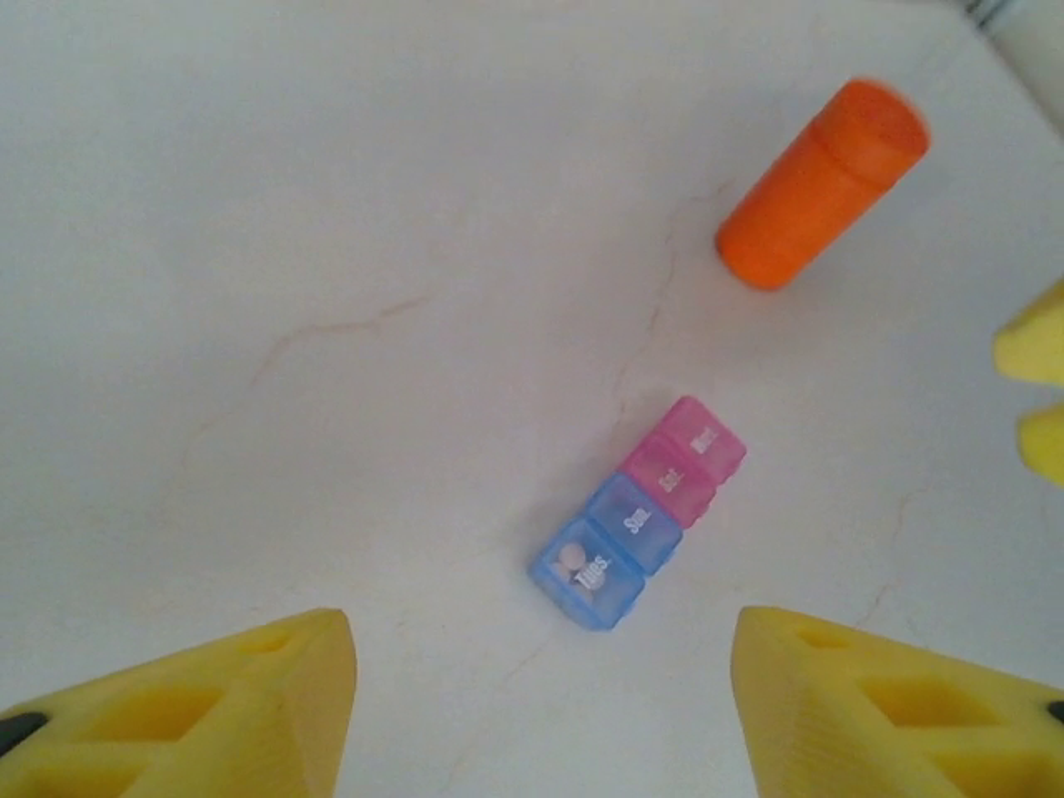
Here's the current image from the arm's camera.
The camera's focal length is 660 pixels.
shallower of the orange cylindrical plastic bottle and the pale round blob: The pale round blob
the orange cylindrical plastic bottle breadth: 2.0 inches
